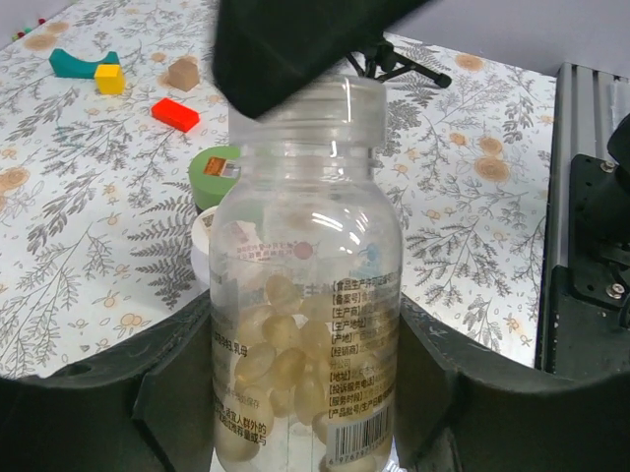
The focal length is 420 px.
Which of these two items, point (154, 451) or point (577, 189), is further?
point (577, 189)

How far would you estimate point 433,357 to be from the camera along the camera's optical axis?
0.085m

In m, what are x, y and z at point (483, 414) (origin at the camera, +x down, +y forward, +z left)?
(0.026, 0.060, -0.024)

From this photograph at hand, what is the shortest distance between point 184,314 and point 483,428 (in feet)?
0.253

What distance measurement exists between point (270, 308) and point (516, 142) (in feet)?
1.672

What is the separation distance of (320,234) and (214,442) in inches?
2.72

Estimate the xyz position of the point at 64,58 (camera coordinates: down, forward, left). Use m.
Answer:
(-0.220, 0.519, 0.311)

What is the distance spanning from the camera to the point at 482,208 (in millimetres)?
446

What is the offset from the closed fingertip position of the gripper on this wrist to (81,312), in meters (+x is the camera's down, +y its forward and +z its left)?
(0.043, 0.197, 0.190)

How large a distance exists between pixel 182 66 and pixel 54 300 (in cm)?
31.6

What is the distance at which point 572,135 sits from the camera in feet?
1.732

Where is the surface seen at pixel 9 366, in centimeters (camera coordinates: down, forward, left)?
(10.0, 31.6, 23.3)

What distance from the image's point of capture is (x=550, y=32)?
61.4cm

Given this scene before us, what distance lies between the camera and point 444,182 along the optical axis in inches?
18.32

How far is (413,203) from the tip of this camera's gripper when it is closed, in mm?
318

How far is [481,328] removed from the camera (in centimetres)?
36.5

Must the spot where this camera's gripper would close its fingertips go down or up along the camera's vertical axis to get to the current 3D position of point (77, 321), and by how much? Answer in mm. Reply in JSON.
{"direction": "down", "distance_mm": 49}

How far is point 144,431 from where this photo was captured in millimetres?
69

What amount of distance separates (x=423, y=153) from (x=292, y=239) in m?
0.432

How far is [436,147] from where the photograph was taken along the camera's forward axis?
498mm

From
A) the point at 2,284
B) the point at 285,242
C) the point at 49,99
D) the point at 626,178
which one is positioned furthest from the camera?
the point at 49,99

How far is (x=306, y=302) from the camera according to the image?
0.299ft

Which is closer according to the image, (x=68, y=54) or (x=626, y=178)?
(x=626, y=178)

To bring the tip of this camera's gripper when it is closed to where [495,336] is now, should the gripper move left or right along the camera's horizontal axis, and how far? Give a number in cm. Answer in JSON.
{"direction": "right", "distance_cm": 15.8}

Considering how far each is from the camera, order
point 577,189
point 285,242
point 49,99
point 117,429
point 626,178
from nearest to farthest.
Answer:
point 117,429 < point 285,242 < point 626,178 < point 577,189 < point 49,99

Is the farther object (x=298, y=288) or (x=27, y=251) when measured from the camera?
(x=27, y=251)

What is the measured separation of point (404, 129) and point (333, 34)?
469 mm
